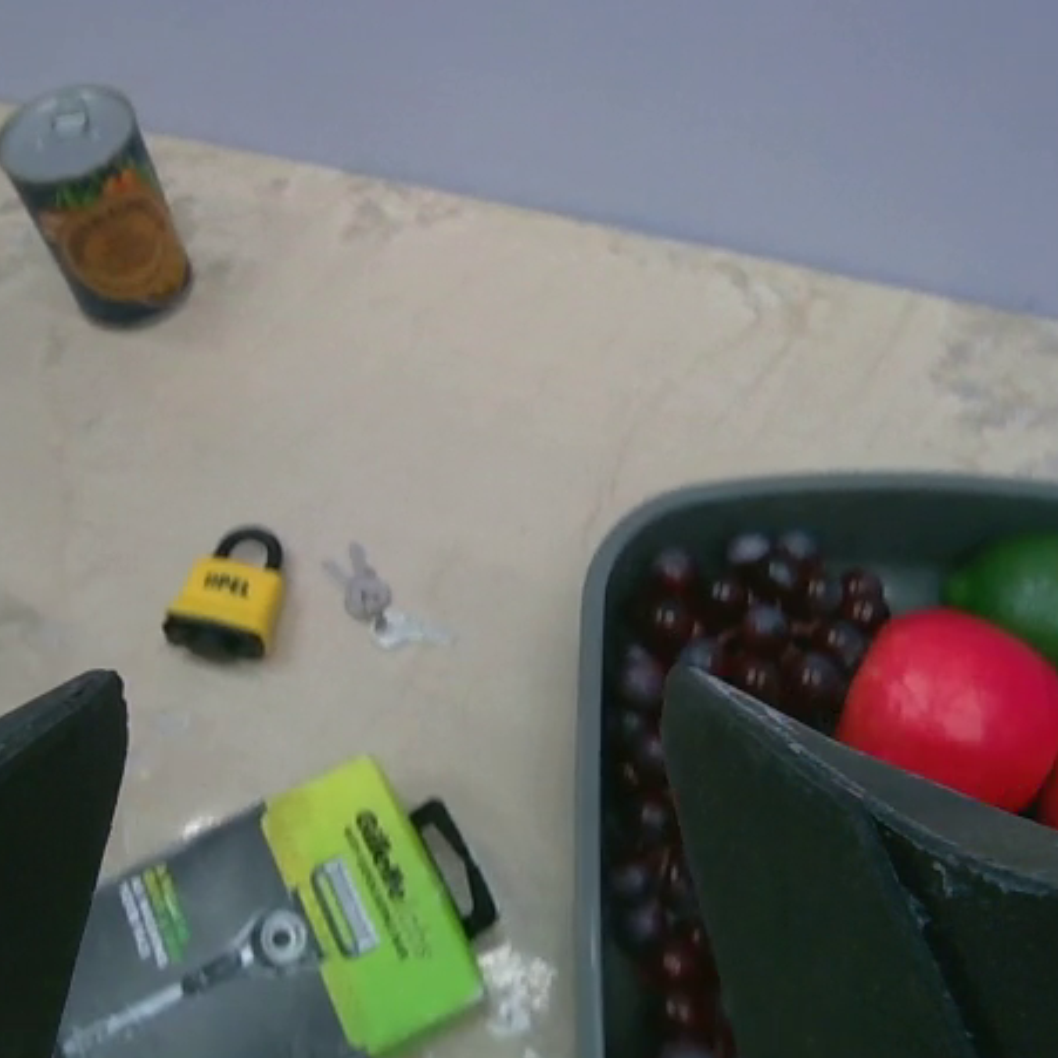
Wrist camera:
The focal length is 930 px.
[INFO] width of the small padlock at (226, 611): 45 mm
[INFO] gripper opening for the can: 68 mm
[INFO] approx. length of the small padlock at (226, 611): 69 mm
